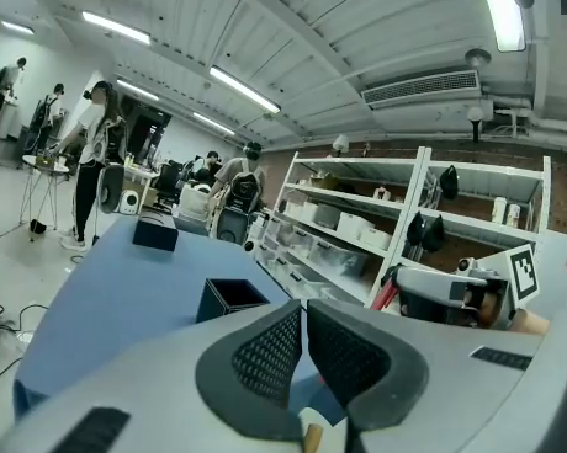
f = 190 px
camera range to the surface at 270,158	5.00 m
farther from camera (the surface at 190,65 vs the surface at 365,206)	the surface at 190,65
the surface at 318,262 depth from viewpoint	1.94 m
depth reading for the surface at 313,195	2.67 m
